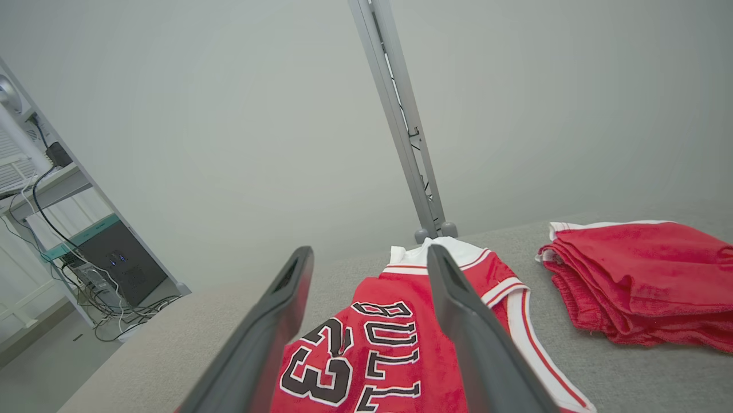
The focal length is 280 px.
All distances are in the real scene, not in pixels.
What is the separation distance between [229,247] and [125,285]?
126.6 centimetres

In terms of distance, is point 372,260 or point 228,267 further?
point 228,267

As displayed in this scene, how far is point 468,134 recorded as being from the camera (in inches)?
24.92

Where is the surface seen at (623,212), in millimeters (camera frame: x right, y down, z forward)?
(351, 8, 375)

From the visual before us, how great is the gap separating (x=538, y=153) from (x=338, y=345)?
58.7 cm

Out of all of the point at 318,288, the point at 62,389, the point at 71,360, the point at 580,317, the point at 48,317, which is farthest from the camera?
the point at 48,317

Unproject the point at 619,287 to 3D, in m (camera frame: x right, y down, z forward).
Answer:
(0.203, 0.064, 0.221)

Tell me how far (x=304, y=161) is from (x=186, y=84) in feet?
1.123

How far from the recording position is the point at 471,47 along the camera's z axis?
55.2 cm

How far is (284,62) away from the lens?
629 millimetres

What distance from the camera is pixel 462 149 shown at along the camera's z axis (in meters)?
0.653

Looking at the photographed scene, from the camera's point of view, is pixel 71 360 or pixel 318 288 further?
pixel 71 360

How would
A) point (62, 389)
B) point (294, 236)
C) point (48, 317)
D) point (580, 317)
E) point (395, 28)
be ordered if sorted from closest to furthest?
1. point (580, 317)
2. point (395, 28)
3. point (294, 236)
4. point (62, 389)
5. point (48, 317)

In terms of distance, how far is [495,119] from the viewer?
605 millimetres

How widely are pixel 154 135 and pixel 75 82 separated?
0.262 m

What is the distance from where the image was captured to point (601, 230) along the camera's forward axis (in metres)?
0.302

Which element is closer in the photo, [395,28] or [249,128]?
[395,28]

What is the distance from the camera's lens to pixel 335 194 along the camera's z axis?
76.5 centimetres

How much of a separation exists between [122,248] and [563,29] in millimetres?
2286

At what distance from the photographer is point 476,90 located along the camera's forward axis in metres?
0.587

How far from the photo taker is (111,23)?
0.647m

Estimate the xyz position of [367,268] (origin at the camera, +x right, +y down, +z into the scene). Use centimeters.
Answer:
(0.4, 10.0, 46.2)

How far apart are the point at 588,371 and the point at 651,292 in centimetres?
7.7
